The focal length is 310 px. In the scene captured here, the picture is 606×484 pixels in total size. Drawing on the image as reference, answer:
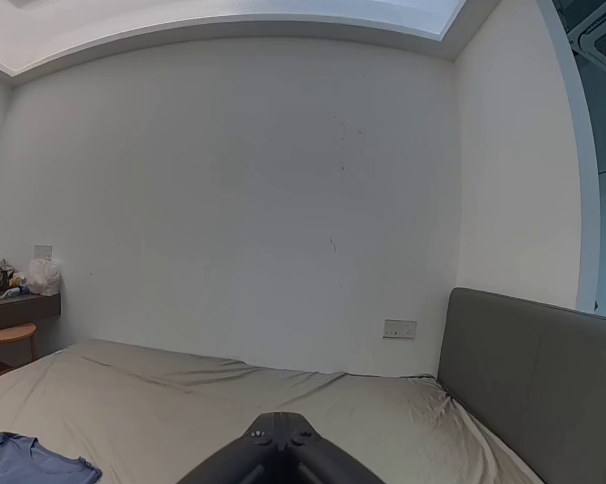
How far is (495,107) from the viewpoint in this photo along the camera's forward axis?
1203 mm

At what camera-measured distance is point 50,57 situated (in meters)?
1.457

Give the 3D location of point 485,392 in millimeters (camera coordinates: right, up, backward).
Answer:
(729, -555, -974)

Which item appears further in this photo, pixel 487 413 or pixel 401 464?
pixel 487 413

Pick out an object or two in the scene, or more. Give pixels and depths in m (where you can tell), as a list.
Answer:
- headboard (603,404)
- bed (321,407): 1.062 m

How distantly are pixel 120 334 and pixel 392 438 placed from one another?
1490 mm

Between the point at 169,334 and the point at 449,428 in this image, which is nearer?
the point at 449,428

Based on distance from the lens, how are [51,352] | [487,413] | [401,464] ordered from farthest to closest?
[51,352] > [487,413] > [401,464]

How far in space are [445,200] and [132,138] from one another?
1.770 meters

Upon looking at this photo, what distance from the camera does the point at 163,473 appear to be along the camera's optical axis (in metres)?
0.559

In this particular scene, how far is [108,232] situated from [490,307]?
1.933 m

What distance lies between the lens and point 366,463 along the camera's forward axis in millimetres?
714

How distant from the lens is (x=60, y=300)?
4.889ft

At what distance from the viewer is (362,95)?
5.173 feet

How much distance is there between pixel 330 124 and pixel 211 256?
927 millimetres

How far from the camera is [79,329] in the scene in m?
1.482

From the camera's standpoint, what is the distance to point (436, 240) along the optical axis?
1.529 m

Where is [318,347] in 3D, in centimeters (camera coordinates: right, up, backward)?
(8.5, -52.6, -148.4)
